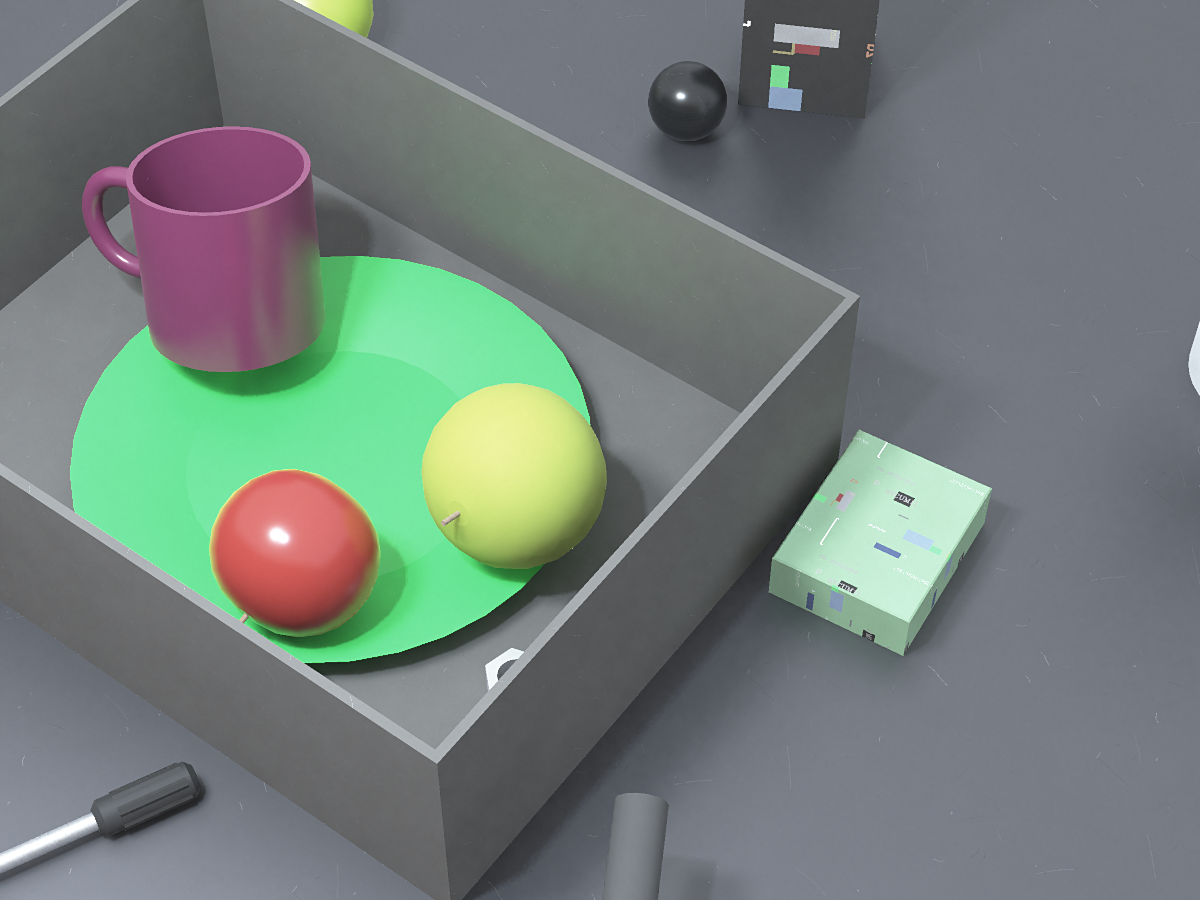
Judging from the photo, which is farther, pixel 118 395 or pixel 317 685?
pixel 118 395

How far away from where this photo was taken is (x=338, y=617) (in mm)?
1027

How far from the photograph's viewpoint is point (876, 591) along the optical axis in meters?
1.058

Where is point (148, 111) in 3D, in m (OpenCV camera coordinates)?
(-0.235, -0.176, 1.219)

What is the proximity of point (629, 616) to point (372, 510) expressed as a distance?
0.565 ft

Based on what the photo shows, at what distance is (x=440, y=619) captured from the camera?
41.69 inches

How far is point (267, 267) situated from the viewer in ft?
3.582

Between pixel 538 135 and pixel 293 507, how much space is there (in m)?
0.224

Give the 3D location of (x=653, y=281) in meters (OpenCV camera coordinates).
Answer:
(0.026, -0.081, 1.128)

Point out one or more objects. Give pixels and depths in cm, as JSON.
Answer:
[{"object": "mug", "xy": [225, 260], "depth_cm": 108.1}, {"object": "box", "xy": [879, 541], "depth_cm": 107.5}]

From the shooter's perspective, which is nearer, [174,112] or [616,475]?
[616,475]

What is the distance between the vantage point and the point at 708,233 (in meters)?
1.077

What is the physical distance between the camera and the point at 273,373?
3.822ft

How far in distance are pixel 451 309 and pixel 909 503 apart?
255mm

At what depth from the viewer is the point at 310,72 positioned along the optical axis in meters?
1.194

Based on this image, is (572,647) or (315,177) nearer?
(572,647)

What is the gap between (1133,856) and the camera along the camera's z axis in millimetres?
1006

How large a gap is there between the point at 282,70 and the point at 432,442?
0.268 metres
